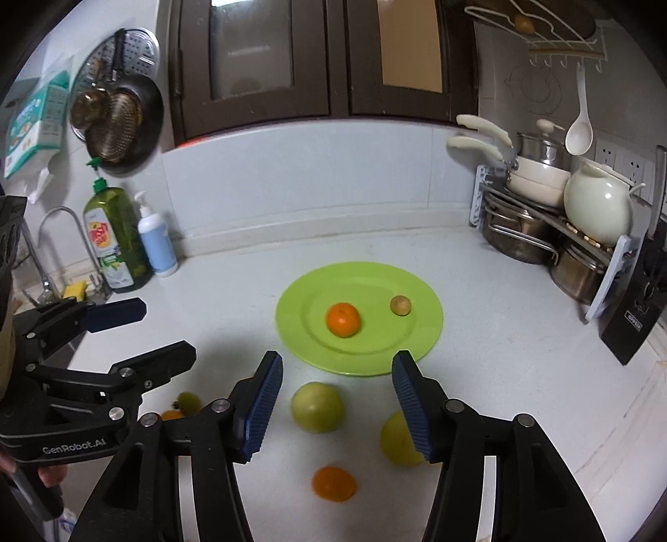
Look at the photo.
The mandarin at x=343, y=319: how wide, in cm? 4.3
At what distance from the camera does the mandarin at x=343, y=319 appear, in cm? 29.8
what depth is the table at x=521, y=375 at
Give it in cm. 24.2
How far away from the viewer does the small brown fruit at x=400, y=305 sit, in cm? 32.3
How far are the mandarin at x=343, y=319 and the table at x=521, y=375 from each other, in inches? 9.4
